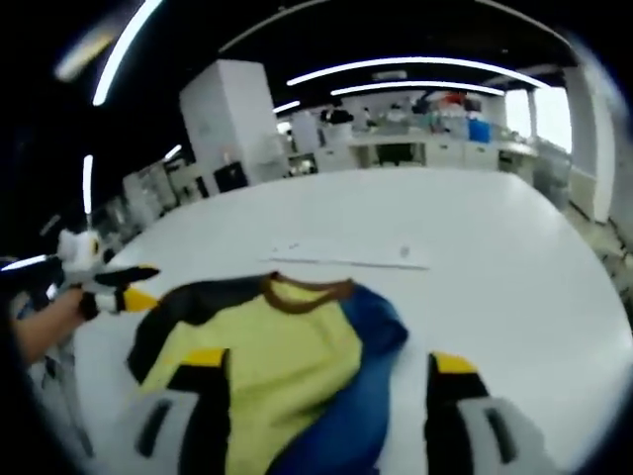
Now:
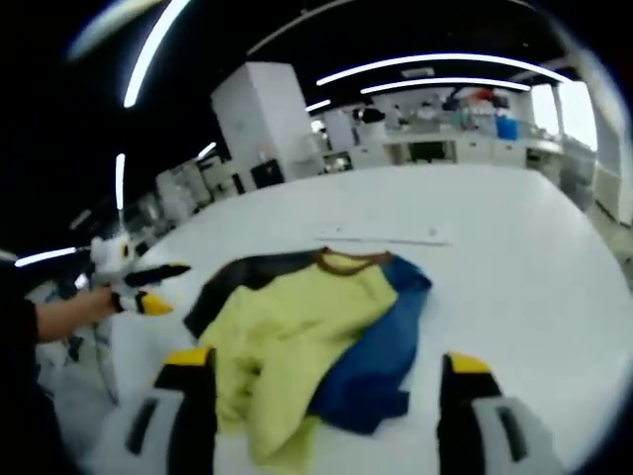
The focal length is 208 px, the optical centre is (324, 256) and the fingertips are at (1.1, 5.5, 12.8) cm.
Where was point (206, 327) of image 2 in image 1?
[149, 370]
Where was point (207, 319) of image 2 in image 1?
[148, 361]
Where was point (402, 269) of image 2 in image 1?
[367, 307]
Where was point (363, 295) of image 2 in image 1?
[319, 342]
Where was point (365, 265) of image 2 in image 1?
[321, 299]
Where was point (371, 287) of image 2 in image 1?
[329, 332]
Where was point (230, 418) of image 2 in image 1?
out of view
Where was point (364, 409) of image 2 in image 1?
out of view
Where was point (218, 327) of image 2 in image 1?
[158, 371]
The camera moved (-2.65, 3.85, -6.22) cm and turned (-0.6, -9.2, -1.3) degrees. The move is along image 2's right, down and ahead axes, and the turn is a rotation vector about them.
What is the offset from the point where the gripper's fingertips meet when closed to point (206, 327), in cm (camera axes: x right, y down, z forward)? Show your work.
Same point in image 1: (149, 370)
Lens distortion: too large to triangulate
Estimated depth ~ 27.3 cm
Right of the camera ~ -18.4 cm
Down from the camera ~ 11.0 cm
Offset = (right, down, depth) - fingertips = (-18.4, 11.0, 27.3) - (1.1, 5.5, 12.8) = (-19.5, 5.5, 14.5) cm
Is that point where the fingertips would close? no
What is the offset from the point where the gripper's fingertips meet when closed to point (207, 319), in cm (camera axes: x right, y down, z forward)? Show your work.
Same point in image 1: (148, 361)
Lens distortion: too large to triangulate
Estimated depth ~ 28.5 cm
Right of the camera ~ -18.8 cm
Down from the camera ~ 10.1 cm
Offset = (right, down, depth) - fingertips = (-18.8, 10.1, 28.5) - (1.1, 5.5, 12.8) = (-19.9, 4.6, 15.7) cm
Is that point where the fingertips would close? no
